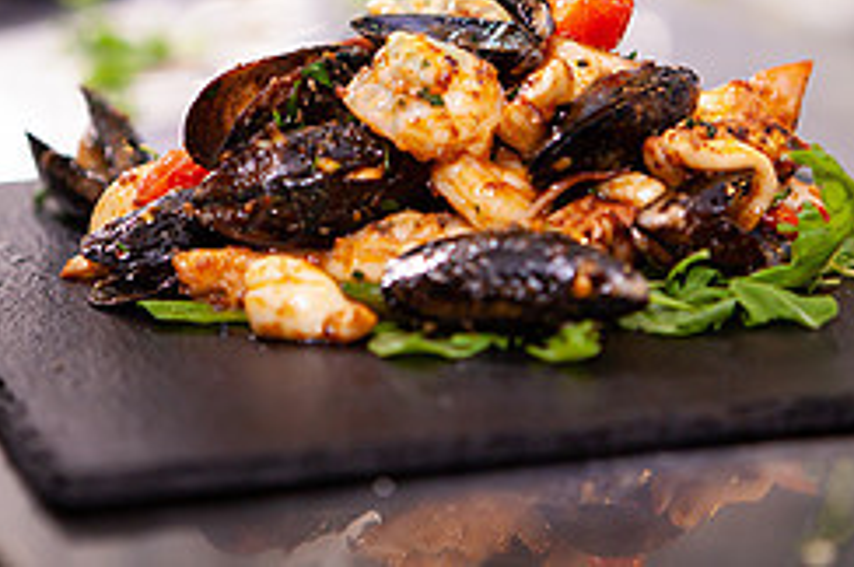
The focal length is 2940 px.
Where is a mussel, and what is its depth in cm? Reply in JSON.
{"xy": [509, 281], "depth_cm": 70.0}
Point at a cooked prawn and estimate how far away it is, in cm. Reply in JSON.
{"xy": [428, 96], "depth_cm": 74.9}
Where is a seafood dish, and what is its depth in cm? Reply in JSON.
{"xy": [449, 173], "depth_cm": 75.4}
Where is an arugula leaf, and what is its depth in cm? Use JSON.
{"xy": [820, 225], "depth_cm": 78.0}
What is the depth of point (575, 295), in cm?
70.4
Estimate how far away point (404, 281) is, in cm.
71.1
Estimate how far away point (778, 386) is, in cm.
69.0
